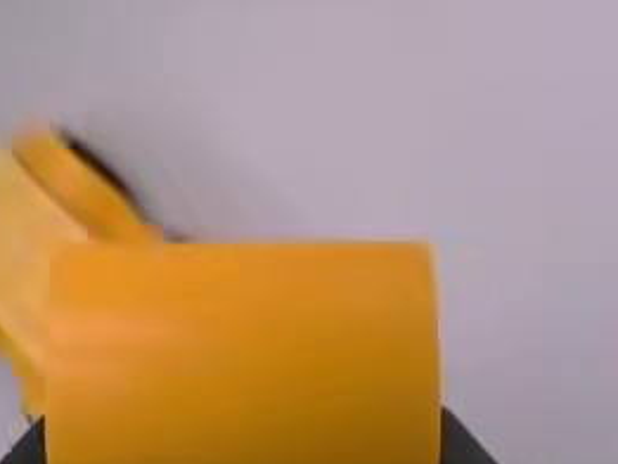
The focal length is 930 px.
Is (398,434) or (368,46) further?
(368,46)

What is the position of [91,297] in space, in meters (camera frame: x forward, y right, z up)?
(0.075, -0.018, -0.005)

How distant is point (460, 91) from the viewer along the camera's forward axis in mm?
266

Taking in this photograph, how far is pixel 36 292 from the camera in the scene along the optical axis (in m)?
0.233

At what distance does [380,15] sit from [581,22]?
0.057m

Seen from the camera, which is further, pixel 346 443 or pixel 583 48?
pixel 583 48

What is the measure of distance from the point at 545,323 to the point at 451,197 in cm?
4.1

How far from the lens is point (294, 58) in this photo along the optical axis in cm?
27.8

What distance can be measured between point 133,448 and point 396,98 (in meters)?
0.205

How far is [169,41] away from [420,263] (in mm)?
222

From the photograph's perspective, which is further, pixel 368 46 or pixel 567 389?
pixel 368 46

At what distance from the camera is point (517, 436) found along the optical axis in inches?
9.57

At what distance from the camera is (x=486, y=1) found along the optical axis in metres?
0.271

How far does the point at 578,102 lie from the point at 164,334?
0.684ft

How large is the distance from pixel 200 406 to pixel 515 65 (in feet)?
0.691

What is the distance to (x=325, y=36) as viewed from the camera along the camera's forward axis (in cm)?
27.8

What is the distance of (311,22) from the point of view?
0.279 meters

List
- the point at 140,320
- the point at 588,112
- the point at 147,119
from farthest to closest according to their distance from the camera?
the point at 147,119 → the point at 588,112 → the point at 140,320

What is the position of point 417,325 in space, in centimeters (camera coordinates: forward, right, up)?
(7.8, 0.9, -0.7)

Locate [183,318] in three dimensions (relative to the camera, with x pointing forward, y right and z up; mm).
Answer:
(75, -10, -7)

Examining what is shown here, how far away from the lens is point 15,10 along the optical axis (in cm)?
30.0

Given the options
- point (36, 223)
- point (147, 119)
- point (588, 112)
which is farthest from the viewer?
point (147, 119)

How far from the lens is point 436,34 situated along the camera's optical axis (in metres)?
0.272
